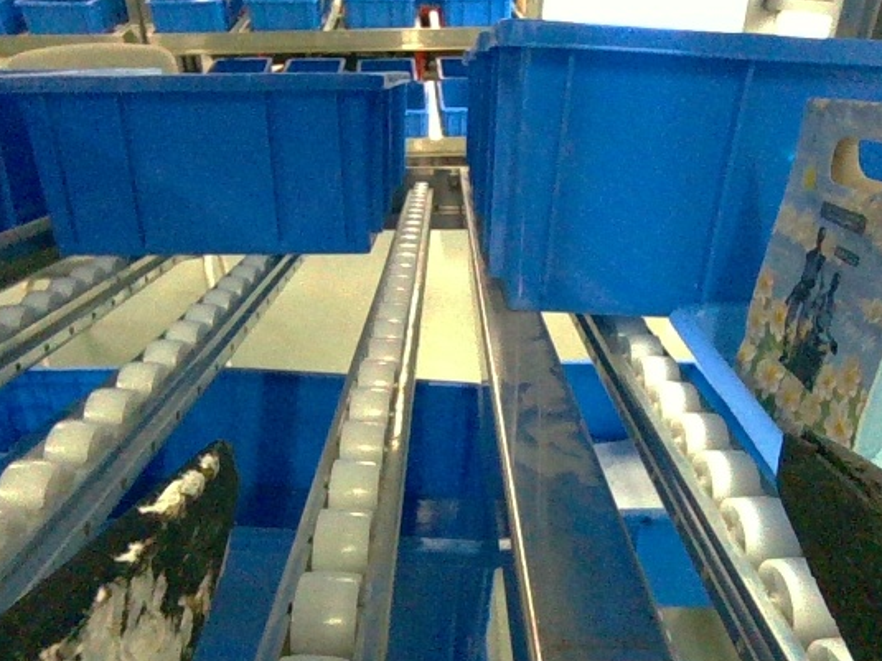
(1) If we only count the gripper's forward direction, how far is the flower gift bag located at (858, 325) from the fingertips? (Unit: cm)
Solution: The flower gift bag located at (858, 325): 14.7 centimetres.
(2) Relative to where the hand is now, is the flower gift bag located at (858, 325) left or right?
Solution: The flower gift bag located at (858, 325)? right.
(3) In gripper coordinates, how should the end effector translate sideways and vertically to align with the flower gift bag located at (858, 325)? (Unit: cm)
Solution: Go 15.2 centimetres to the right and 6.9 centimetres down.
